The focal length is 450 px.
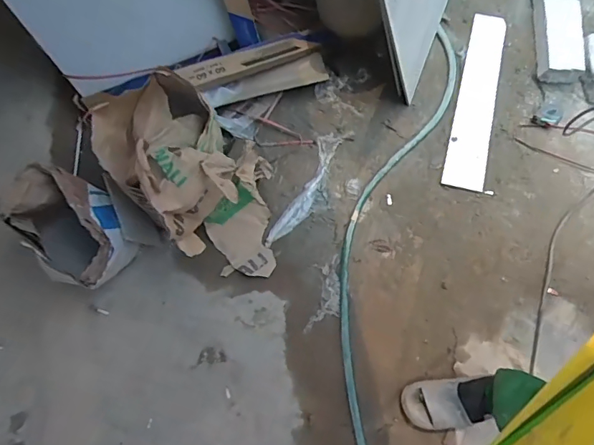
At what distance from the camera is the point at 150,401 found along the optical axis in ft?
4.205

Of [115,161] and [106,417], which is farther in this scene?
[106,417]

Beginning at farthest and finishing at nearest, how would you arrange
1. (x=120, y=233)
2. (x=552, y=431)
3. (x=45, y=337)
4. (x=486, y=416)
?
(x=45, y=337) → (x=120, y=233) → (x=486, y=416) → (x=552, y=431)

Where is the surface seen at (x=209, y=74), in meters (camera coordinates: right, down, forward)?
(-0.271, -0.461, 1.392)

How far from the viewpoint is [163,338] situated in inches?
52.53

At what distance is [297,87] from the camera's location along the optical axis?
4.816 feet

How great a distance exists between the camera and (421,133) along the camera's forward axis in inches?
55.38

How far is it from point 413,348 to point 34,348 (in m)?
1.156

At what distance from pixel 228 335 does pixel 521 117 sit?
1107 mm

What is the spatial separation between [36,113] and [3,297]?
0.648 metres

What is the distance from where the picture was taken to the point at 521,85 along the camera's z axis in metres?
1.410

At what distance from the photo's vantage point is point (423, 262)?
1300mm

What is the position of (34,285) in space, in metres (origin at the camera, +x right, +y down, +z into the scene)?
(-0.849, 0.202, 1.449)

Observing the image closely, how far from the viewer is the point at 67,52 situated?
55.65 inches

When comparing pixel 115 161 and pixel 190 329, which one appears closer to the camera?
pixel 115 161

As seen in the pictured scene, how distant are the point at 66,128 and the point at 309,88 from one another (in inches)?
32.71

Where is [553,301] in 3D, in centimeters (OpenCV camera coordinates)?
(71.0, 21.9, 124.3)

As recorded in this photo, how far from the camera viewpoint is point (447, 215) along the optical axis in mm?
1335

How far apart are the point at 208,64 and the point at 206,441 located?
1101 millimetres

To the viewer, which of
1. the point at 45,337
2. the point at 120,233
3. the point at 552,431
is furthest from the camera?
the point at 45,337

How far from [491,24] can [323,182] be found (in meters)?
0.758

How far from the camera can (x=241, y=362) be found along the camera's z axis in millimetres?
1268

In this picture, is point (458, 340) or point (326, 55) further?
point (326, 55)
